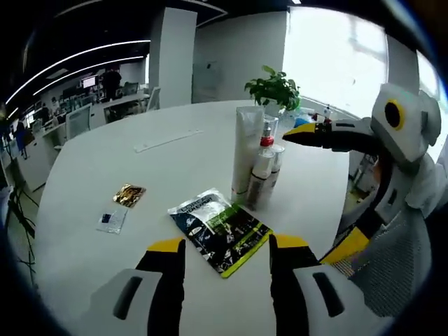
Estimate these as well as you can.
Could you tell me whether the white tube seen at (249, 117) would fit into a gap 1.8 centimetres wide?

No

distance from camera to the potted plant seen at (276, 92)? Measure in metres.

0.829 metres, roughly.

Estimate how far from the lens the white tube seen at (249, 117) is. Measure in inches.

It's 7.8 inches away.

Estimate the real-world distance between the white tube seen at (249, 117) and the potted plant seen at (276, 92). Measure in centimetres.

The distance is about 80.5 centimetres.

